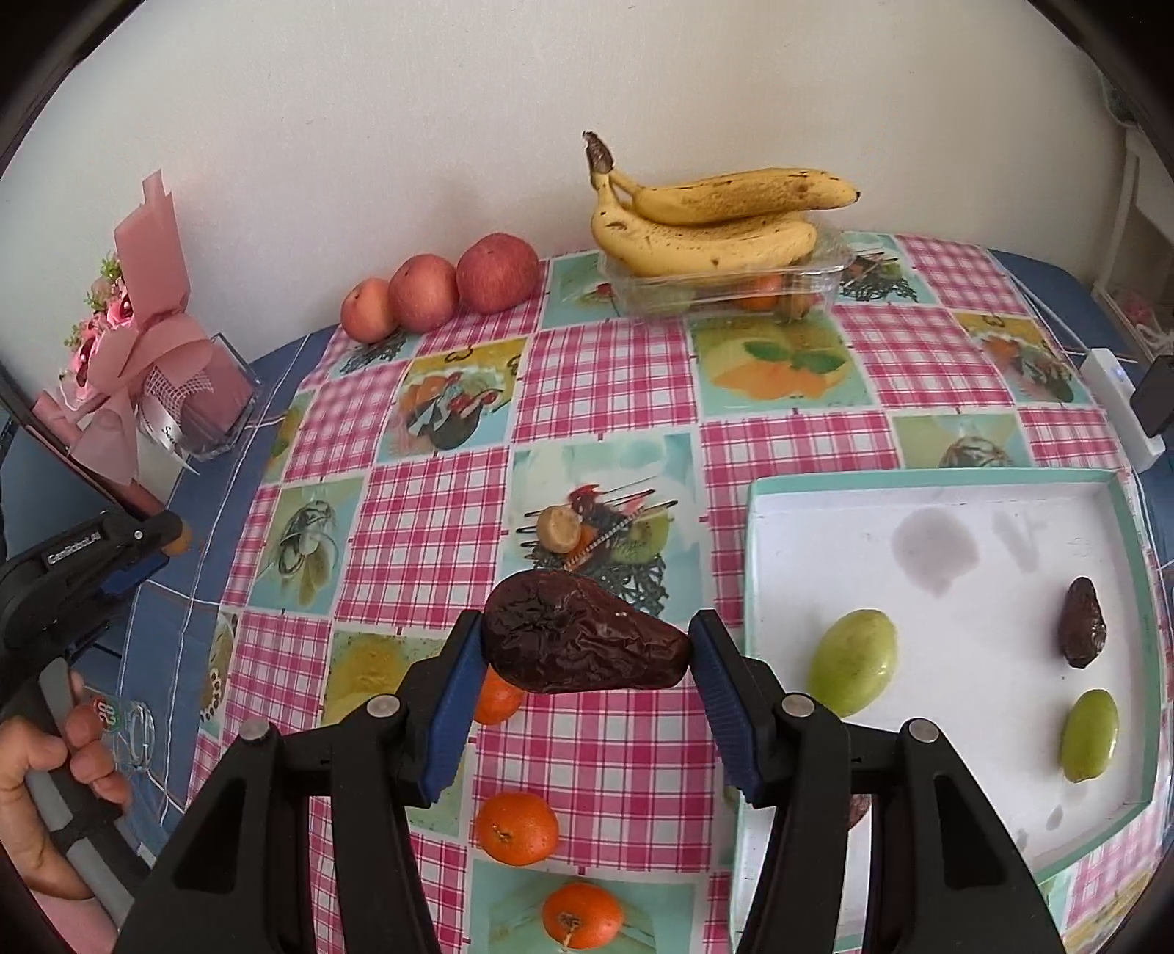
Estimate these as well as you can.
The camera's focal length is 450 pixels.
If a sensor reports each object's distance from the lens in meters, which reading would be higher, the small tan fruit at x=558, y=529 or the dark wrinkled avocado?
The small tan fruit.
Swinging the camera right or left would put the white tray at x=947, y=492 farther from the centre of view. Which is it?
Left.
